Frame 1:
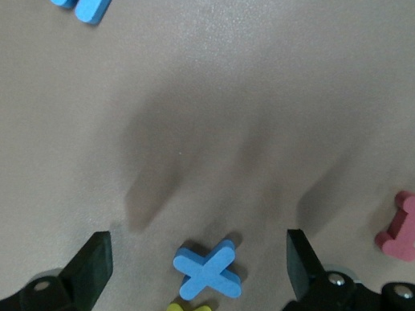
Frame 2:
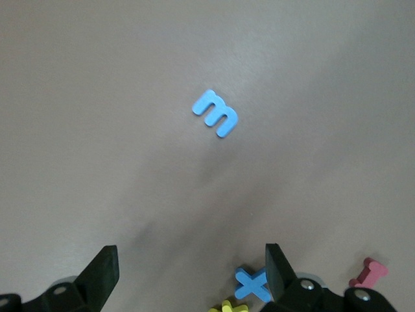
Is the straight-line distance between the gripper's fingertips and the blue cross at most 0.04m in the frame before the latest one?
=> yes
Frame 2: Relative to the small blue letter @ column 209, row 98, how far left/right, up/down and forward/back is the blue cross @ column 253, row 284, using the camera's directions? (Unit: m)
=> right: 0.04m, down: 0.16m and forward: 0.01m
